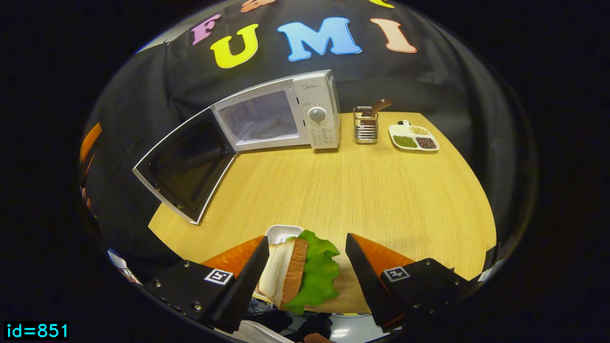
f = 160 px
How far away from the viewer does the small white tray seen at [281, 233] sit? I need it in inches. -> Around 10.0 in.
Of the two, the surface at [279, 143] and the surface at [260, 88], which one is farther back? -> The surface at [279, 143].
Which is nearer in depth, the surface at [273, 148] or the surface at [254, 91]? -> The surface at [254, 91].
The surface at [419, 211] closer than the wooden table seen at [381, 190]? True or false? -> True.
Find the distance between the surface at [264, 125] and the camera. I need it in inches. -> Around 20.1 in.
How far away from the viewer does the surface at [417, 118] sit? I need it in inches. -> Around 20.5 in.
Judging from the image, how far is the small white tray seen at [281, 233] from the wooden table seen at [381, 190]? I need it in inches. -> Around 9.0 in.
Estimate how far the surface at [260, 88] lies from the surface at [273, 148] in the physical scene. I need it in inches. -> Around 9.7 in.
